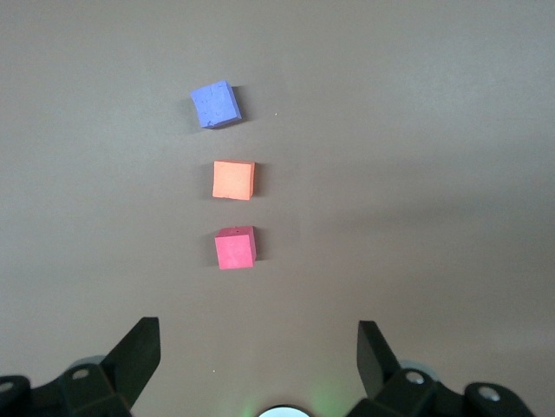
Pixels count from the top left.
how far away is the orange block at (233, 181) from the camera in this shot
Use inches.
It's roughly 22.0 in from the lens.

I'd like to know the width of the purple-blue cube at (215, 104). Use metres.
About 0.065 m.

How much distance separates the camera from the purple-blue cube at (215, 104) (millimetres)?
It's 533 mm away.

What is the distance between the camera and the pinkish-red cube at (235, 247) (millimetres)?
582 mm, roughly.

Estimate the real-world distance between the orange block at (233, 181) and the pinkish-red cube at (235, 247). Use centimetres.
It comes to 11.4 cm.

